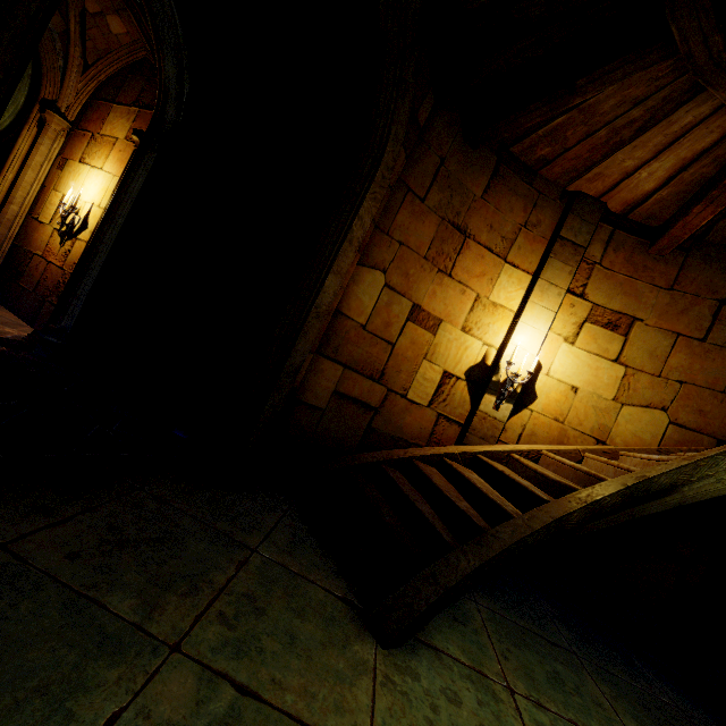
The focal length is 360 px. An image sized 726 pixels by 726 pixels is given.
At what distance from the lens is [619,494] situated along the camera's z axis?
2982mm

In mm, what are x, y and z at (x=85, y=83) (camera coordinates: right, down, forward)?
(-5405, -5449, 7074)

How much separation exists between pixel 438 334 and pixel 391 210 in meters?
1.88

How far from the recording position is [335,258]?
13.4 ft

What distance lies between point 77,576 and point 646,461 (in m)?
5.10

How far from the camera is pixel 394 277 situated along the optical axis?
504cm

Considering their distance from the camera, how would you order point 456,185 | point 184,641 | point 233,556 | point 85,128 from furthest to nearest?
point 85,128, point 456,185, point 233,556, point 184,641

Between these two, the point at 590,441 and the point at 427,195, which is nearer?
the point at 427,195

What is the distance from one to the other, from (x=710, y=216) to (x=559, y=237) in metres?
1.68

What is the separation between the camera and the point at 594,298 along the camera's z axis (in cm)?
565

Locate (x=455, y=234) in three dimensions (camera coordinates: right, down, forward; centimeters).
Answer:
(136, -190, 535)

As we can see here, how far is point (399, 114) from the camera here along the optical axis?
409 cm

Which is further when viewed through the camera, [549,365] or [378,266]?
[549,365]

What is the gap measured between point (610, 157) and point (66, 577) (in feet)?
22.5

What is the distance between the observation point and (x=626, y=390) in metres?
5.41

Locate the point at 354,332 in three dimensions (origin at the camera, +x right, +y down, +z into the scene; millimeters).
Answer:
(-115, -407, 4918)

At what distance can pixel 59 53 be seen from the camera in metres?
6.84

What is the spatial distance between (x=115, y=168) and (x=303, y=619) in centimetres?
755

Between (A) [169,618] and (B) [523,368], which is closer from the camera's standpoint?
(A) [169,618]

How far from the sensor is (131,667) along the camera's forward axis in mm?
1696

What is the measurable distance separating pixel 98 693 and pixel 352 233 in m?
4.08

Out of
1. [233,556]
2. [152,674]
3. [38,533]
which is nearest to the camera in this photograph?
[152,674]

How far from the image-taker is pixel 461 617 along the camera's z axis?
3.46 meters
